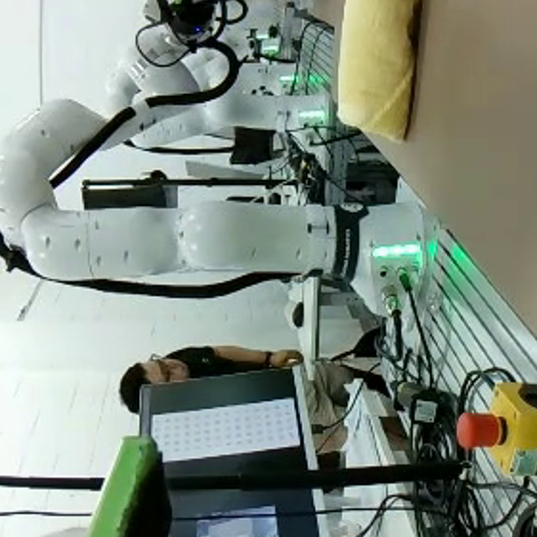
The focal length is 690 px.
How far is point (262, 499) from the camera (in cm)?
130.1
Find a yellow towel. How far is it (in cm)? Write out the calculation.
Position in the image: (386, 27)
Opposite edges: (340, 27), (418, 36)
Span in the image = √((418 − 340)² + (36 − 27)²) = 79 px
Actual span ≈ 8.2 cm
Distance from the camera = focal length × actual span ÷ span in the image = 690 × 8.2 ÷ 79 = 71.6 cm
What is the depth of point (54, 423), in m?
4.214
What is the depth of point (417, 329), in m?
1.116
